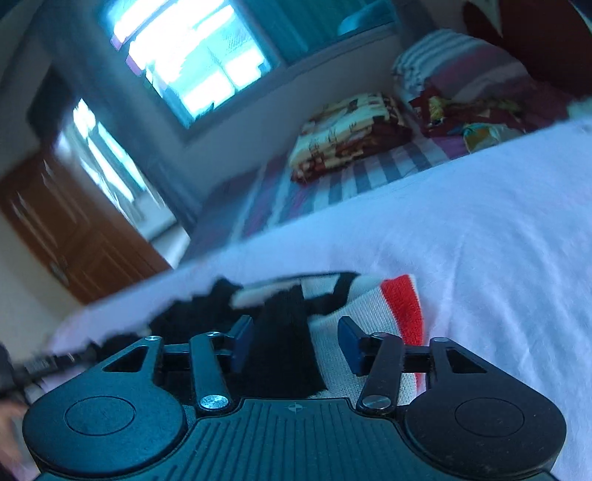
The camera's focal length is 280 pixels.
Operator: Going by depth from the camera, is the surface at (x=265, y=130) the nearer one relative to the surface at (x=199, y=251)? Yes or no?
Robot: no
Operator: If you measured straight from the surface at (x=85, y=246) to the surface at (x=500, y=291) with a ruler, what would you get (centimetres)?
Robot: 249
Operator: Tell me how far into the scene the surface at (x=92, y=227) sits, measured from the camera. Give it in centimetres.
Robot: 186
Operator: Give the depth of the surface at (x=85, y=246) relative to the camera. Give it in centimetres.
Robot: 178
